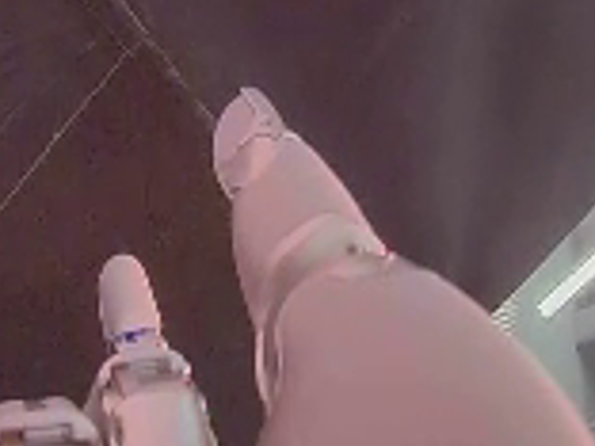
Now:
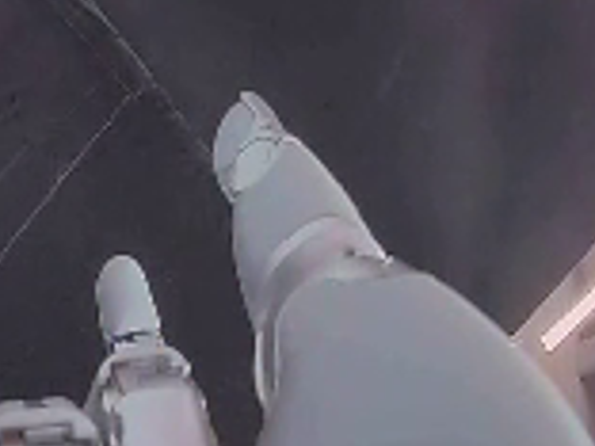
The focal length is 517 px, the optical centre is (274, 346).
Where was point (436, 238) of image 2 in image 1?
[434, 195]
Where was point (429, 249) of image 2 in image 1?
[427, 206]
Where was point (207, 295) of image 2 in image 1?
[203, 251]
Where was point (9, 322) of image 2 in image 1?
[6, 276]
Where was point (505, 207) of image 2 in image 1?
[501, 171]
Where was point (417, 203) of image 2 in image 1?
[413, 164]
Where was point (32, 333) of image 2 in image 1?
[28, 287]
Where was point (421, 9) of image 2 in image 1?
out of view
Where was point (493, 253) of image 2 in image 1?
[489, 216]
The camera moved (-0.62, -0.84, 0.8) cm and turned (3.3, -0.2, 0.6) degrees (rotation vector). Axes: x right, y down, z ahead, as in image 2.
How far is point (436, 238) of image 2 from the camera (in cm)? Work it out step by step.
Match in image 1: (434, 195)
Lens distortion: too large to triangulate
Depth by eye ≈ 106.6 cm
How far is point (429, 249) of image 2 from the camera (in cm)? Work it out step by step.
Match in image 1: (427, 206)
Lens distortion: too large to triangulate
Depth by eye ≈ 107.5 cm
